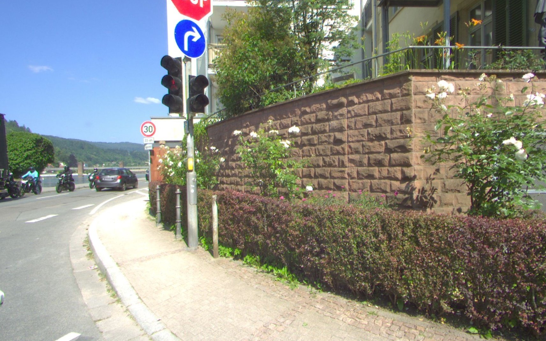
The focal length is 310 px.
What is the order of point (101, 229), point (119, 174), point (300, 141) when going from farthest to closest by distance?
point (119, 174), point (101, 229), point (300, 141)

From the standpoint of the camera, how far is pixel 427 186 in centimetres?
406

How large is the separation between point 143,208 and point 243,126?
5408 mm

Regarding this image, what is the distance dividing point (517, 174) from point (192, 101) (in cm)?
415

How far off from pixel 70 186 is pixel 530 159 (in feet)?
80.4

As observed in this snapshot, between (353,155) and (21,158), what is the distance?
28.7 metres

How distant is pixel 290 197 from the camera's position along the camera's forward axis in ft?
16.0

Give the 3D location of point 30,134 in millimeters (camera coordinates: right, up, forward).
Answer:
(-19066, 2733, 25165)

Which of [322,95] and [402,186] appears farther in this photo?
[322,95]

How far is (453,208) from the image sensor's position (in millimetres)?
4083

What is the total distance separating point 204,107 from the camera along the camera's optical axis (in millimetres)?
4938

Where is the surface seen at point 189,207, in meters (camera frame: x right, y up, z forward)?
(-1.35, -0.58, 5.13)

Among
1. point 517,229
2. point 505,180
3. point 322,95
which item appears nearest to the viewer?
point 505,180

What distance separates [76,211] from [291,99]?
9.23m

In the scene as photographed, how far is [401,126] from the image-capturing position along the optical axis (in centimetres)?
419

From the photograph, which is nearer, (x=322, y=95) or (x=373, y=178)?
(x=373, y=178)

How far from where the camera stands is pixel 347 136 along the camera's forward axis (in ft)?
15.8

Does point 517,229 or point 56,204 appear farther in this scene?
point 56,204

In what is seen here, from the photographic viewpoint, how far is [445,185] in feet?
13.3

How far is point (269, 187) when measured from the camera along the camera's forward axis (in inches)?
204

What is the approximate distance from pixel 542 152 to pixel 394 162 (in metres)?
1.63

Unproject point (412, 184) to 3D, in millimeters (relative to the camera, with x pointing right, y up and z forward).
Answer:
(1845, -178, 4085)

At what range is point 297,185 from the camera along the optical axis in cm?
530
